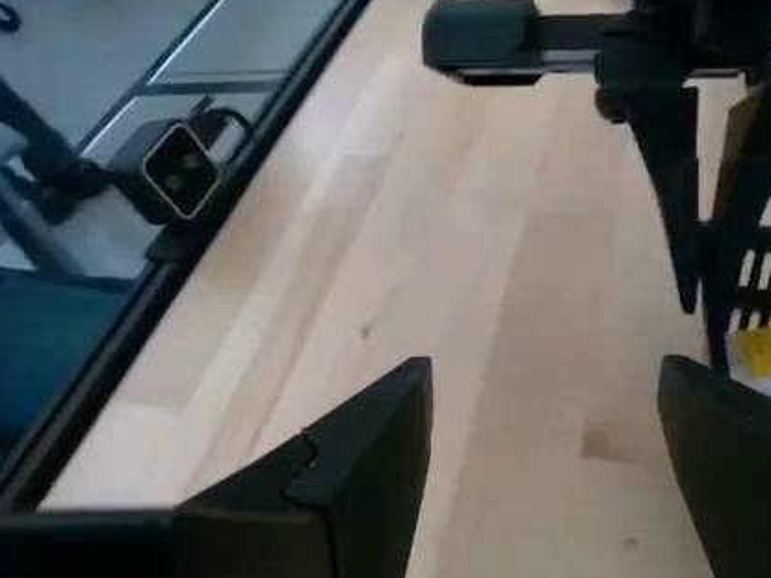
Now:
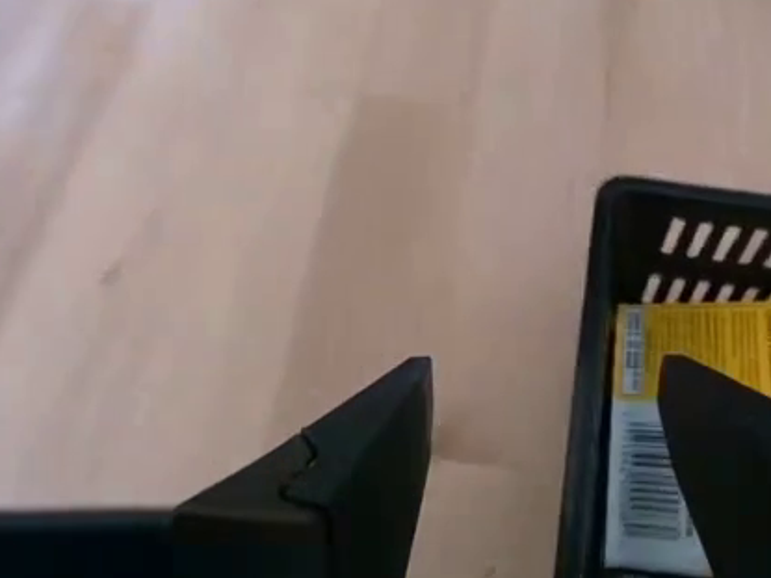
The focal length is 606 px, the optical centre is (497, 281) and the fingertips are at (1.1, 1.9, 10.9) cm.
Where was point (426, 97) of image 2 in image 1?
[580, 210]
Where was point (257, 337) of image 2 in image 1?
[461, 373]
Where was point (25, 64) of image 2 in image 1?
[313, 196]
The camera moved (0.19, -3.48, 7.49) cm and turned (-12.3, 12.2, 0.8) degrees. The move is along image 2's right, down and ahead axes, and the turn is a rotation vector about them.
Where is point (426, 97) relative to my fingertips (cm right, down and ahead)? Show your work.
In image 1: (580, 210)
Lens distortion: small
With the camera's turn undone = (580, 210) rotated by (12.3, -12.2, -0.8) degrees = (449, 73)
Disparity in y = 73 - 97 = -24 px
Pixels from centre = 73 - 281 = -208 px
Depth = (focal length * move down - pixels from centre * move ahead) / disparity = (606 * (-3.48) - (-208) * 7.49) / (-24) = (-2108.88 - (-1557.92)) / (-24) = -550.96 / (-24) = 23.0 cm
Right of the camera = (x - centre x) * depth / focal length = (426 - 497) * 23.0 / 606 = -2.7 cm
Down from the camera = (y - centre y) * depth / focal length = (97 - 281) * 23.0 / 606 = -7.0 cm
Offset = (right, down, depth) - fingertips = (-2.7, -7.0, 23.0) - (1.1, 1.9, 10.9) = (-3.8, -8.9, 12.1) cm
Would closing now pinch that exact spot? no
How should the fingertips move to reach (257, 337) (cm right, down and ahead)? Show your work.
In image 1: (461, 373)
Lens distortion: small
With the camera's turn undone = (461, 373) rotated by (12.3, -12.2, -0.8) degrees = (329, 244)
Disparity in y = 244 - 337 = -93 px
Pixels from centre = 244 - 281 = -37 px
Depth = (focal length * move down - pixels from centre * move ahead) / disparity = (606 * (-3.48) - (-37) * 7.49) / (-93) = (-2108.88 - (-277.13)) / (-93) = -1831.75 / (-93) = 19.7 cm
Right of the camera = (x - centre x) * depth / focal length = (257 - 497) * 19.7 / 606 = -7.8 cm
Down from the camera = (y - centre y) * depth / focal length = (337 - 281) * 19.7 / 606 = 1.8 cm
Offset = (right, down, depth) - fingertips = (-7.8, 1.8, 19.7) - (1.1, 1.9, 10.9) = (-8.9, -0.1, 8.8) cm
Would closing now pinch that exact spot? no
